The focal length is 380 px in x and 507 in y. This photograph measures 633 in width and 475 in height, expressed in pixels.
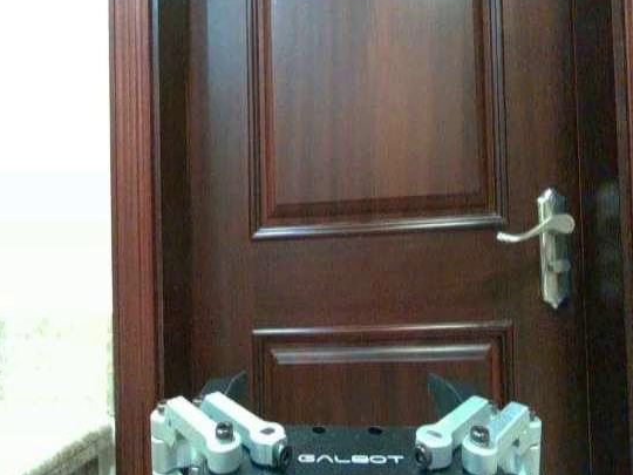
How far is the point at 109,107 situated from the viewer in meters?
0.65

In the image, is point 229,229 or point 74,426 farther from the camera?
point 229,229

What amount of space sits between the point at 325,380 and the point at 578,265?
454 millimetres

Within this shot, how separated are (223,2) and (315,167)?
0.30 meters

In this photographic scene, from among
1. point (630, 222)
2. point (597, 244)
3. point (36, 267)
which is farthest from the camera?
point (36, 267)

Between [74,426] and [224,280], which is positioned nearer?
[74,426]

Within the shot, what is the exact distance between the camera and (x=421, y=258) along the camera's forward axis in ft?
2.20

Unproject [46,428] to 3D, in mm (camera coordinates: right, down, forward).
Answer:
(-399, 212, 557)

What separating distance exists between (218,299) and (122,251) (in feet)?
0.57

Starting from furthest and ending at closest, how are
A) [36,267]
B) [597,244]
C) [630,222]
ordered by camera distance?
[36,267] > [597,244] > [630,222]

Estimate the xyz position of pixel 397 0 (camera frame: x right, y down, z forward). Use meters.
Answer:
(0.148, -0.321, 0.701)

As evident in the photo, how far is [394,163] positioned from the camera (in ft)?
2.25

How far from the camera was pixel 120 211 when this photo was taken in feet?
2.03

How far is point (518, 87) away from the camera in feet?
2.18

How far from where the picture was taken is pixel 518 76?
0.67m

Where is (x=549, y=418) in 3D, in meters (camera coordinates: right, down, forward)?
(0.395, 0.230, 0.631)

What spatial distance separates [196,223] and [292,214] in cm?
18.3

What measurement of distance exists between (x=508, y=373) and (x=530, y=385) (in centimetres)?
3.9

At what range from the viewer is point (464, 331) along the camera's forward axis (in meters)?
0.66

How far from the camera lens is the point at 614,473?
0.56 meters

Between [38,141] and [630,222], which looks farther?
[38,141]

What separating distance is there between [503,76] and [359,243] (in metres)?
0.33

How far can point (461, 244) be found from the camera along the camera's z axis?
66.4 centimetres
